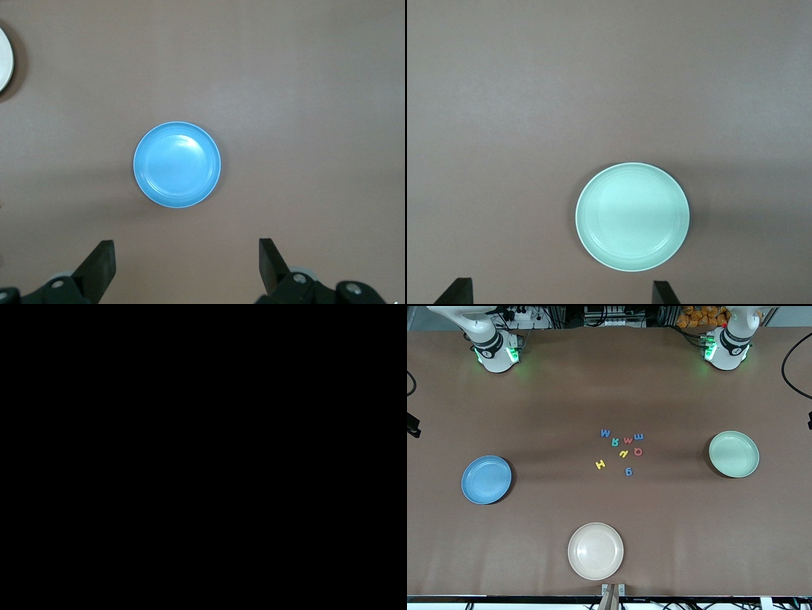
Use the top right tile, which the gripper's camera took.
Is the green plate at pixel (633, 216) less than 180 mm from the gripper's fingertips?
=> No.
